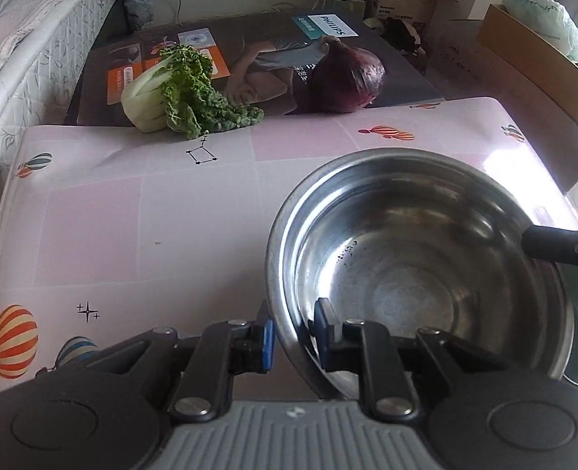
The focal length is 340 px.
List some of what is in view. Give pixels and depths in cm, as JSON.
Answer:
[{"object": "large steel bowl", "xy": [419, 263], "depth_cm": 19.5}, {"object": "bok choy", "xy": [177, 93], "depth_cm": 34.0}, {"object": "red onion", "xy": [348, 82], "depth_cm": 37.6}, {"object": "pink tablecloth", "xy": [145, 235], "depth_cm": 26.0}]

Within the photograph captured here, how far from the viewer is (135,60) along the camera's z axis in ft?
1.550

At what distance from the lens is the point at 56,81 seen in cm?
56.0

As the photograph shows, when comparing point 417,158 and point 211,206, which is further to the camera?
point 211,206

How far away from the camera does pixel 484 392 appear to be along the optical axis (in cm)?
6.0

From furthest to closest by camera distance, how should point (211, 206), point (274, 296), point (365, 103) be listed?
point (365, 103) > point (211, 206) > point (274, 296)

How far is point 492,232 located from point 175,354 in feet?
0.626

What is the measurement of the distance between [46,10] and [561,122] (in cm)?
119.3

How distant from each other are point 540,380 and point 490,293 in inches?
5.32

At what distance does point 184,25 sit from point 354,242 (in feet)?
1.924

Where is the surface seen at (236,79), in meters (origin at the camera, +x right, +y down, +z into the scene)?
(-0.078, -0.227, 0.458)

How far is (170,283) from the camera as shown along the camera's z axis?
0.795ft

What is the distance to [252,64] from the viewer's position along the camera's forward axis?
0.480 meters

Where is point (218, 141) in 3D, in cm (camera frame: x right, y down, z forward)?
(-7.3, -9.6, 33.5)

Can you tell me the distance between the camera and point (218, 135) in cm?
34.9

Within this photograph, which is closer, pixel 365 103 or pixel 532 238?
pixel 532 238

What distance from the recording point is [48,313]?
218mm

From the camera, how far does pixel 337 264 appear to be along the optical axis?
183mm
